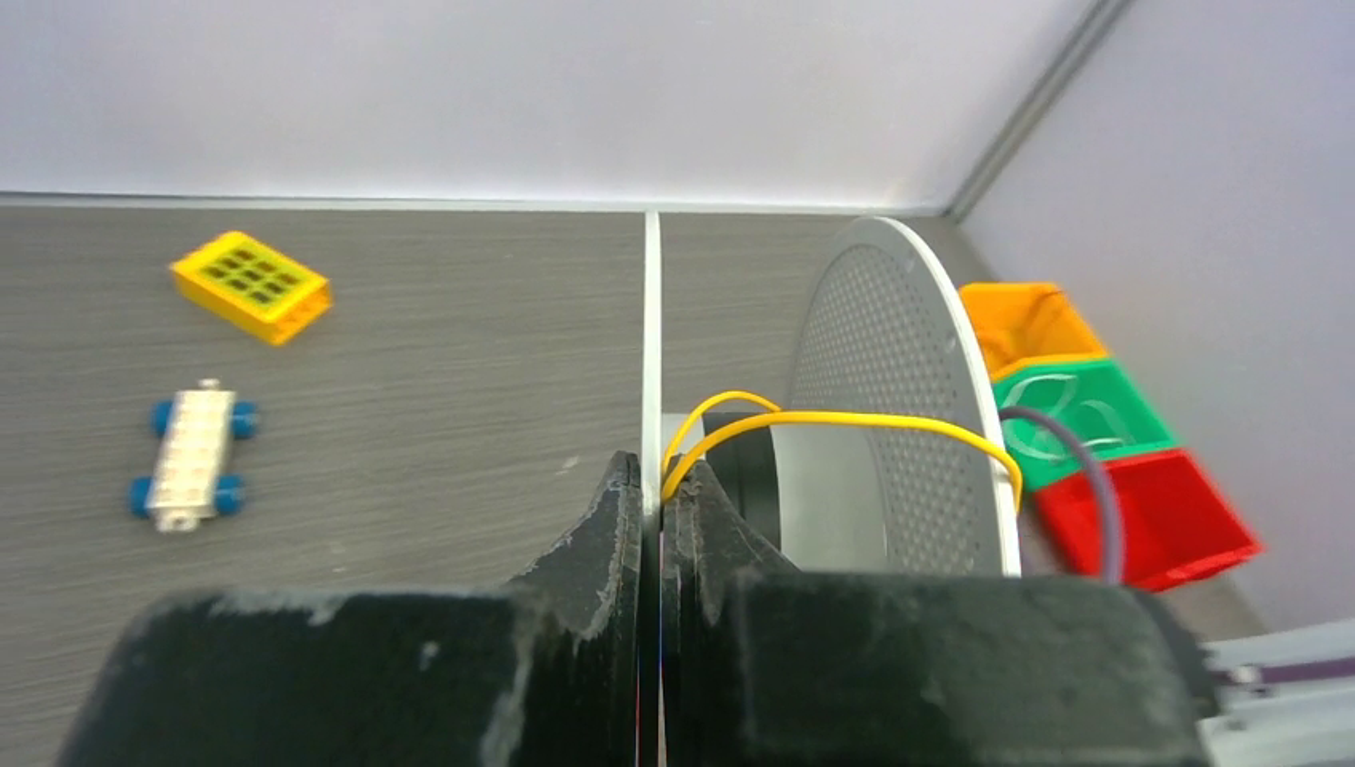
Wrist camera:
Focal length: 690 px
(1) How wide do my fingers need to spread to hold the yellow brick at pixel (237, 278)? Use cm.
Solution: The true width of the yellow brick at pixel (237, 278) is 7.2 centimeters.
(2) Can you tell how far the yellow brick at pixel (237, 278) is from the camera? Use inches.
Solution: The depth of the yellow brick at pixel (237, 278) is 22.4 inches.
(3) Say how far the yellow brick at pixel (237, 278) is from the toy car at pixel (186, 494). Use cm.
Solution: Measured point to point, the yellow brick at pixel (237, 278) and the toy car at pixel (186, 494) are 19.9 centimeters apart.
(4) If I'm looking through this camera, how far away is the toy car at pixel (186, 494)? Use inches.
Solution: From where the picture was taken, the toy car at pixel (186, 494) is about 18.0 inches away.
